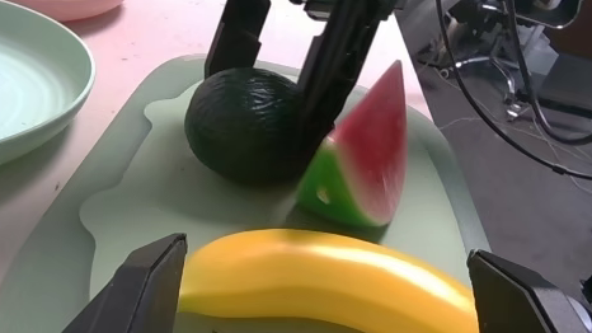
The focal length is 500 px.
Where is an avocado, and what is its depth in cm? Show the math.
Position in the image: (242, 120)
Opposite edges: (234, 69), (256, 184)
Size in pixels = √((256 − 234)² + (184 − 69)²) = 117 px
True size ≈ 5.8 cm
Distance = focal length × true size / size in pixels = 500 × 5.8 / 117 = 24.8 cm
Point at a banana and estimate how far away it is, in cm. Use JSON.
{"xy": [360, 285], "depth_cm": 19.0}
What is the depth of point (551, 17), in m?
2.430
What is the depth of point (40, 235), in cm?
21.1
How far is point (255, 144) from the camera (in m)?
0.238
